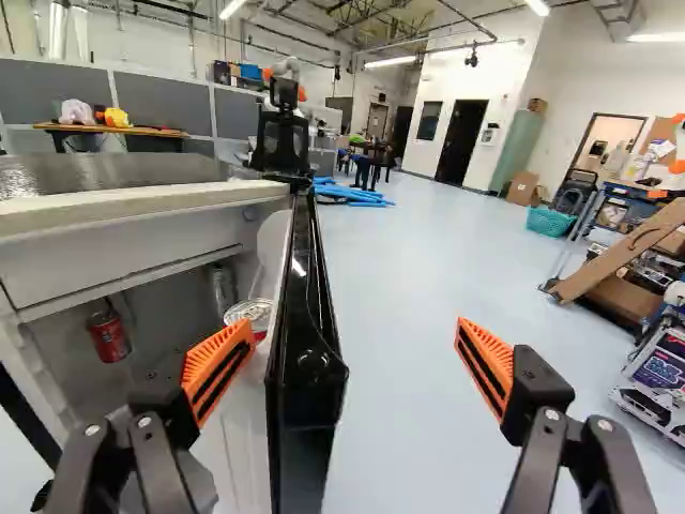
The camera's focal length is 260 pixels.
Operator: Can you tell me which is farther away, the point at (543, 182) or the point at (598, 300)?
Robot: point at (543, 182)
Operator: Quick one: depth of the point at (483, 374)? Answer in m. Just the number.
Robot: 0.14
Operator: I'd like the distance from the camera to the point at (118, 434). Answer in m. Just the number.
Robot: 0.10
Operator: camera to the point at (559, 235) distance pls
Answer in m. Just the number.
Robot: 3.74
